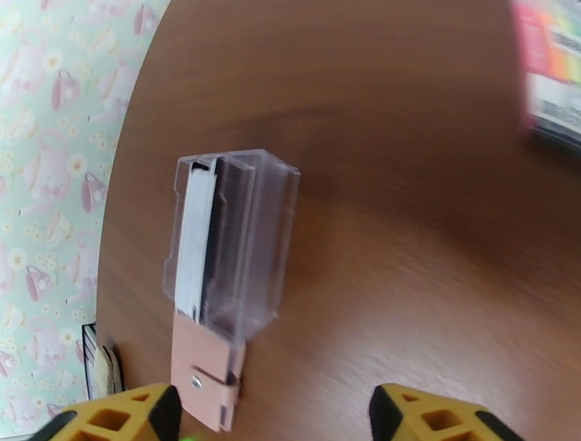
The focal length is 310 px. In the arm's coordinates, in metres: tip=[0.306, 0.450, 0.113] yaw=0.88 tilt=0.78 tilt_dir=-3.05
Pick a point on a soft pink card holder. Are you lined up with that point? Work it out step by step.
Soft pink card holder: pixel (204, 374)
Spot straight below the gripper: (382, 331)
Gap right in the picture: about -0.147 m
Gap up in the picture: about -0.058 m
Picture right, in the arm's axes = (cos(yaw), sin(yaw)) = (cos(0.88), sin(0.88)) = (0.637, 0.771)
Picture up, in the arm's axes = (-sin(yaw), cos(yaw)) = (-0.771, 0.637)
Move = gap right * picture right + gap up * picture up = -0.147 * (0.637, 0.771) + (-0.058) * (-0.771, 0.637) = (-0.049, -0.150) m
New position = tip + move = (0.306, 0.450) + (-0.049, -0.150) = (0.257, 0.300) m
Length of the move = sqrt((-0.049)^2 + (-0.150)^2) = 0.158 m
Lined up (within 0.02 m)? 0.158 >= 0.02, so no
